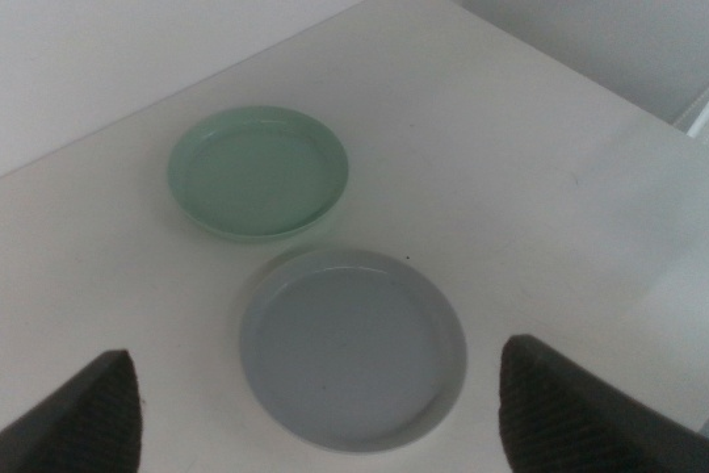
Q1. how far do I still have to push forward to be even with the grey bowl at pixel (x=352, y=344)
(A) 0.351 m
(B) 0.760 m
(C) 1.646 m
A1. A

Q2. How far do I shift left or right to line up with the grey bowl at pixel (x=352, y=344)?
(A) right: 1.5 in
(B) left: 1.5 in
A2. A

